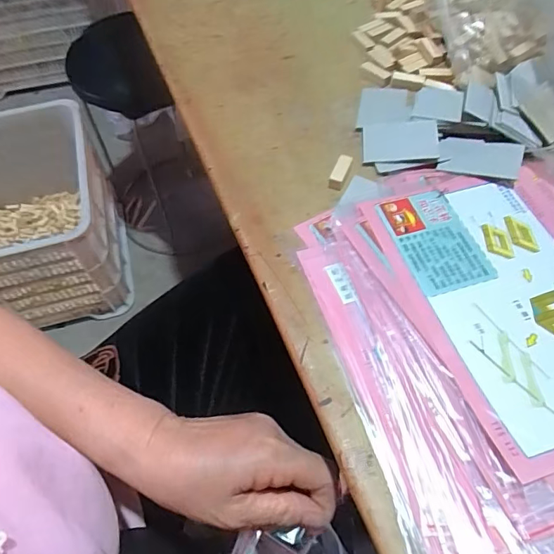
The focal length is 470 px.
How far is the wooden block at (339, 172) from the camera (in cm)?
38.2
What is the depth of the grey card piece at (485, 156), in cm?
37.9
